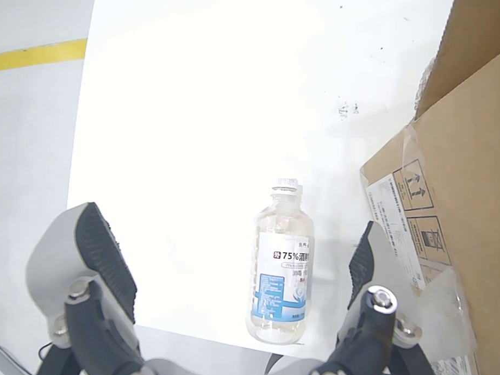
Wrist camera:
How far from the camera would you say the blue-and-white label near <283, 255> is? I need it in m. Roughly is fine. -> About 0.27 m.
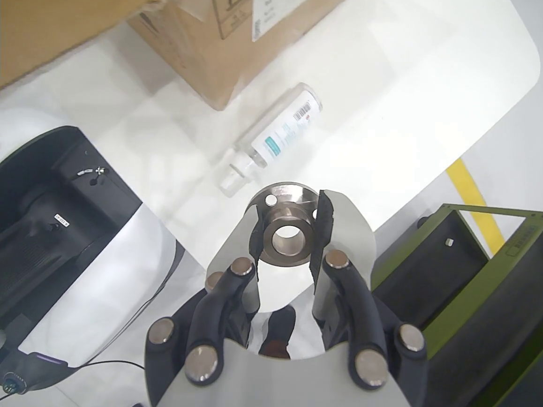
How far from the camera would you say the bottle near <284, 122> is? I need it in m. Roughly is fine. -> About 0.24 m.
